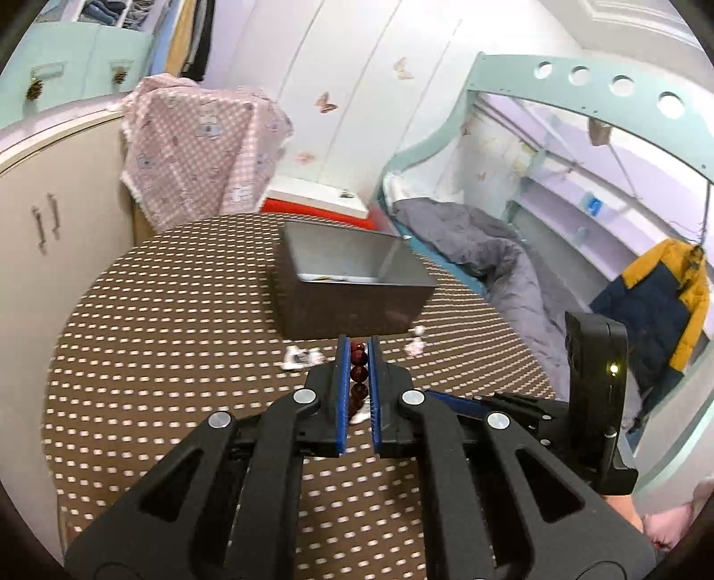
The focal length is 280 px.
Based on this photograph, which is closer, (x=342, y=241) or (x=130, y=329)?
(x=130, y=329)

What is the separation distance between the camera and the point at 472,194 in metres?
1.83

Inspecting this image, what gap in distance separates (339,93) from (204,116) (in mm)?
896

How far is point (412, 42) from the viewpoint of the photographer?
113.8cm

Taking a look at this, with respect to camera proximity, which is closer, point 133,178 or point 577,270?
point 133,178

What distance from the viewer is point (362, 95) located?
1.32 m

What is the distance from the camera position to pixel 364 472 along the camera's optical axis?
5.95 inches

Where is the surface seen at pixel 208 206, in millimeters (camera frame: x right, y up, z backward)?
(-502, 232, -809)

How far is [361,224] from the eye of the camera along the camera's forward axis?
1451 millimetres

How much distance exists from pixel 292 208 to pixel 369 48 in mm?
1010

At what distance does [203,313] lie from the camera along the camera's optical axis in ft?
0.68

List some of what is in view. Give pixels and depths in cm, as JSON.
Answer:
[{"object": "open dark box", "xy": [353, 290], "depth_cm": 21.2}]

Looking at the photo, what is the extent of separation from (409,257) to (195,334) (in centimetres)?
22.4

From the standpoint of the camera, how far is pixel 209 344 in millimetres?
186

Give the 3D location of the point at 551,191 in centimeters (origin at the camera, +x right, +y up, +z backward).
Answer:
(138.1, 61.1, -156.7)

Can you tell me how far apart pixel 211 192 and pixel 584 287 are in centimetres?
195.9

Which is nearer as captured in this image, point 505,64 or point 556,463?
point 556,463

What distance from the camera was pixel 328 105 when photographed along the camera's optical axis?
132.2 cm
